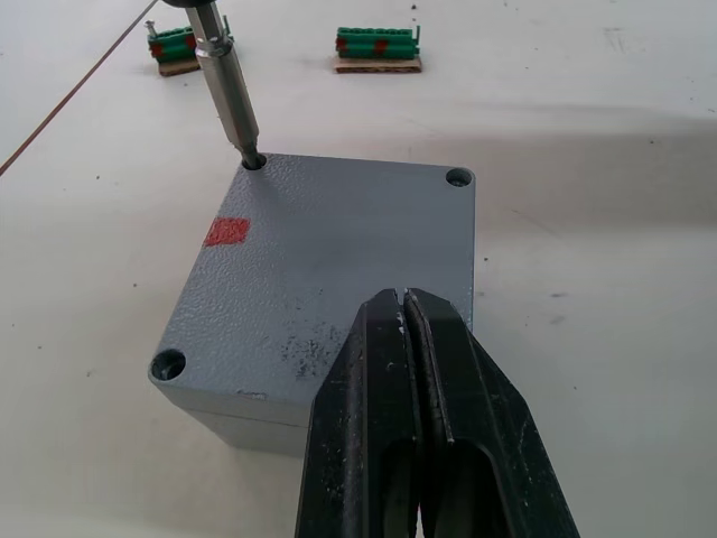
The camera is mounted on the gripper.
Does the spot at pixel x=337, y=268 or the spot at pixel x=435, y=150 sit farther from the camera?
The spot at pixel x=435, y=150.

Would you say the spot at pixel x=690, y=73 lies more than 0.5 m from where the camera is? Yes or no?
No.

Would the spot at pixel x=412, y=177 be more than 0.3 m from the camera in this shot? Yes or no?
No.

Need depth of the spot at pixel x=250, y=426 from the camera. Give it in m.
~0.111 m.

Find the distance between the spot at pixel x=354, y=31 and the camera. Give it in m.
~0.252 m.

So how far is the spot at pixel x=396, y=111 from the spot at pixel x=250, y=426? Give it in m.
~0.181 m.

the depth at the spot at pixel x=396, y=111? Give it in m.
~0.235 m.

